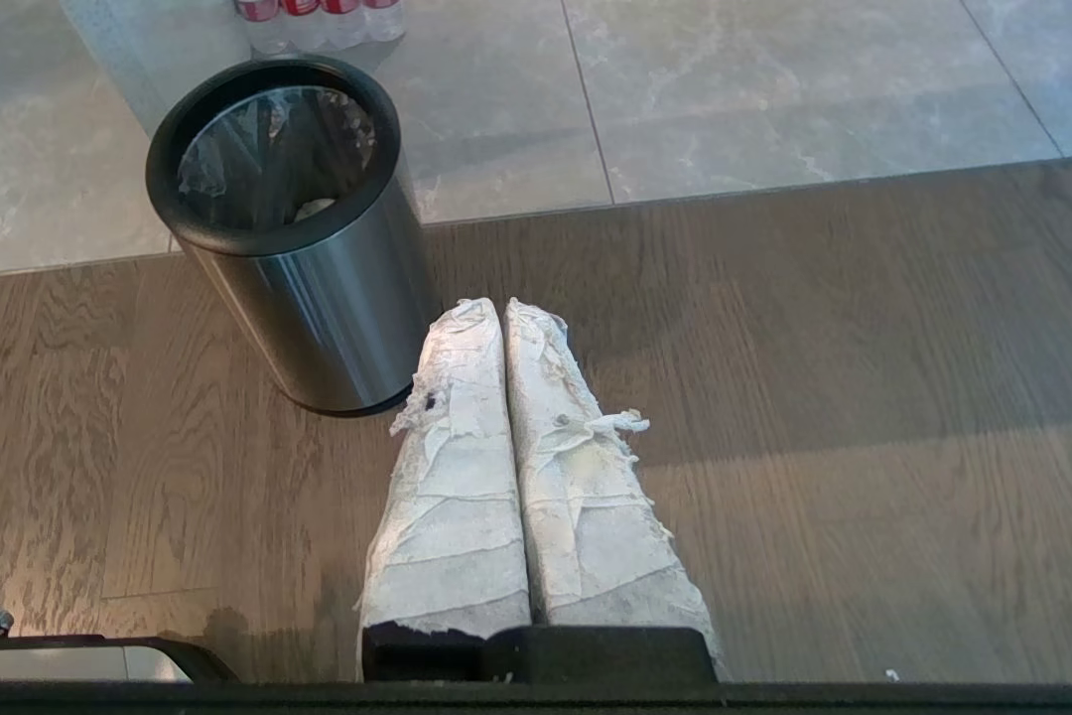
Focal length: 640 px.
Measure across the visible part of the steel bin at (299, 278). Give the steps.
Real size: about 38.1 cm
Endpoints: (253, 61), (328, 414)
Apparent size = sqrt((328 - 253)^2 + (414 - 61)^2) = 361 px
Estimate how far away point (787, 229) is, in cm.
87.2
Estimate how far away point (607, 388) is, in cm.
77.8
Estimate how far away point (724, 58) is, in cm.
102.6
